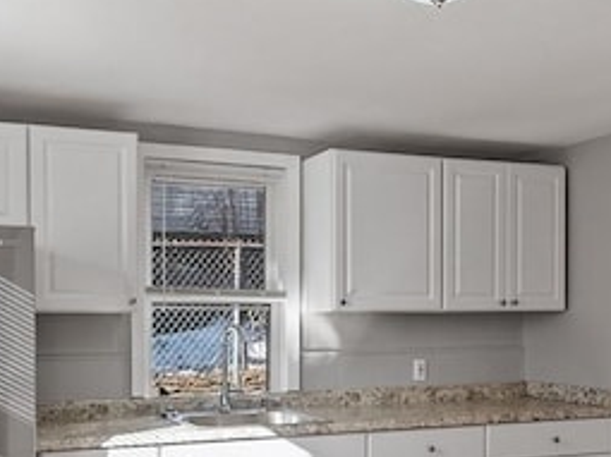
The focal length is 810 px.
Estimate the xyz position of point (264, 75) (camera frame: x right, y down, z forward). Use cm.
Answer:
(-16, -58, 317)

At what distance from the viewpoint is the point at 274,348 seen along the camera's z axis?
4.10 metres

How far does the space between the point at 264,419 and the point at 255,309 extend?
26.3 inches

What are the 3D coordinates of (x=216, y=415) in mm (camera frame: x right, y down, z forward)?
(-417, 874, 3686)

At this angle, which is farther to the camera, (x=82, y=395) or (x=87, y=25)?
(x=82, y=395)

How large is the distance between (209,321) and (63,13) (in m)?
1.88

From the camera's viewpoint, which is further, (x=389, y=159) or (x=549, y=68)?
(x=389, y=159)

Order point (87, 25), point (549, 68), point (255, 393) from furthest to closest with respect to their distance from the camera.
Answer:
point (255, 393) > point (549, 68) > point (87, 25)

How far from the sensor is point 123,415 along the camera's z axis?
11.9ft

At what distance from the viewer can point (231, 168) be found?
13.3 feet

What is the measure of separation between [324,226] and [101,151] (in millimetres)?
1138

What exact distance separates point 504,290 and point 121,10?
101 inches

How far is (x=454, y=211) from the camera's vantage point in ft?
13.7

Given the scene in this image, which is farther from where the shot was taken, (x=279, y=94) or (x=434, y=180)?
(x=434, y=180)

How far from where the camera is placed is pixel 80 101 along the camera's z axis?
11.3ft

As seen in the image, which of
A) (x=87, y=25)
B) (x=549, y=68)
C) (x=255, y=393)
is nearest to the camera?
(x=87, y=25)

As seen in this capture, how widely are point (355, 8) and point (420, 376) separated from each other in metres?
2.39

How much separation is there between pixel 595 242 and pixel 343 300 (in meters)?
1.39

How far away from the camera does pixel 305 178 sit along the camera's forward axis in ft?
13.6

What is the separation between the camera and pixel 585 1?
251cm

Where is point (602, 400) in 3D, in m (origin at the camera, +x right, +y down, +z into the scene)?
(1.49, 0.87, 4.11)

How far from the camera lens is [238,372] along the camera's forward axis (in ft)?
13.1

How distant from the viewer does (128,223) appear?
11.3ft
